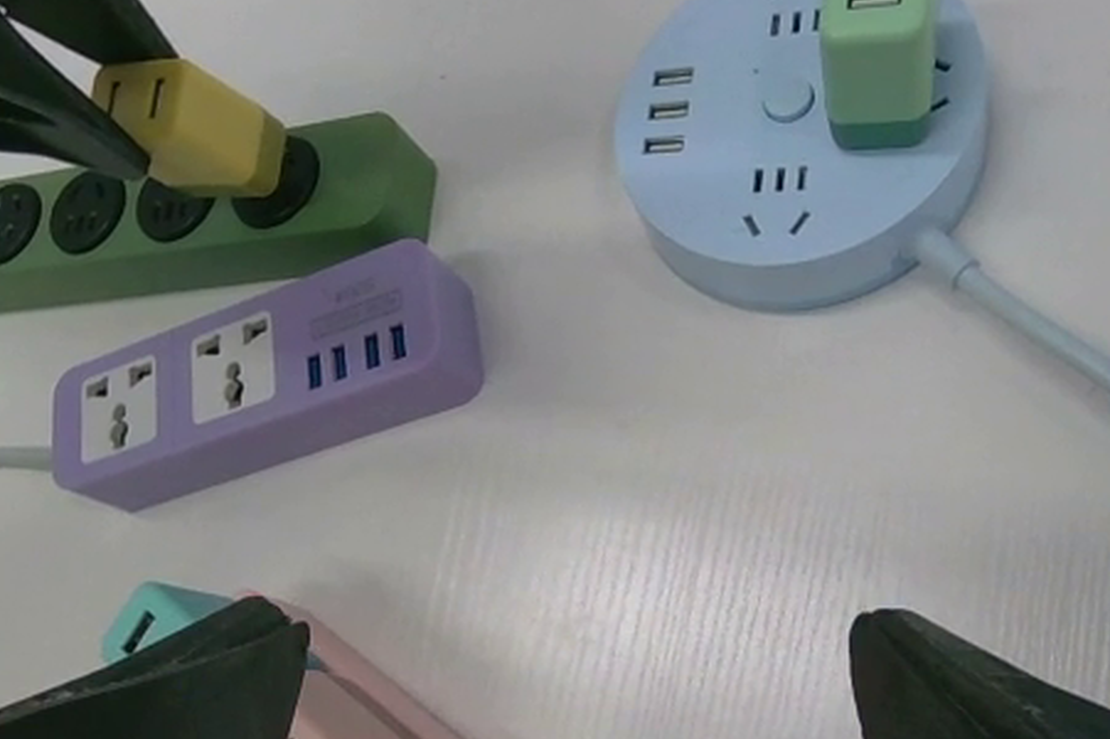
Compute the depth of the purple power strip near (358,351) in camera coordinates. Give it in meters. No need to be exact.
Approximately 0.31 m.
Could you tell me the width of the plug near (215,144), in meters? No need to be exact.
That'd be about 0.04 m.
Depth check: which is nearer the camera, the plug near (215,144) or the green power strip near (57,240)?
The plug is nearer.
